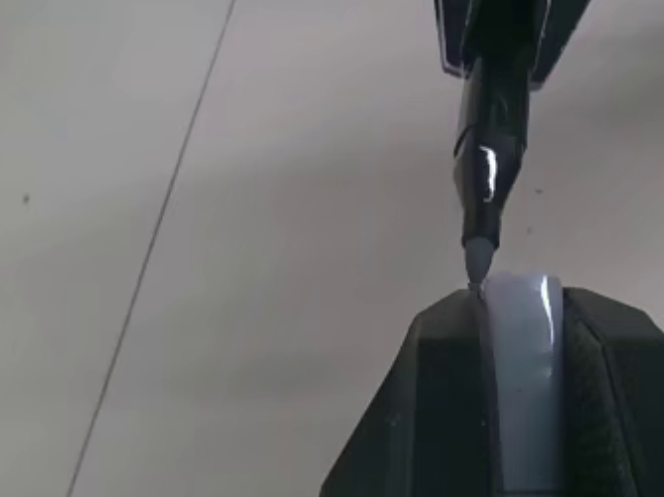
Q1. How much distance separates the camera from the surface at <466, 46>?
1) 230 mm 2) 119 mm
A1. 2) 119 mm

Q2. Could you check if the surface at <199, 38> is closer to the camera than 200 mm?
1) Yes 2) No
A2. 2) No

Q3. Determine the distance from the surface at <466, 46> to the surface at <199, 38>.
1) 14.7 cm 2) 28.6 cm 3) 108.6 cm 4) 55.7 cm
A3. 2) 28.6 cm

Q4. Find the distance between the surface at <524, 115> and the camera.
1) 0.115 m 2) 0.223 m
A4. 1) 0.115 m

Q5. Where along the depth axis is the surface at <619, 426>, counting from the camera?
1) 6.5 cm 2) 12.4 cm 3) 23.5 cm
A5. 1) 6.5 cm

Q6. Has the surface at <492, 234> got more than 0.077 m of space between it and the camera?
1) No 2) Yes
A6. 2) Yes

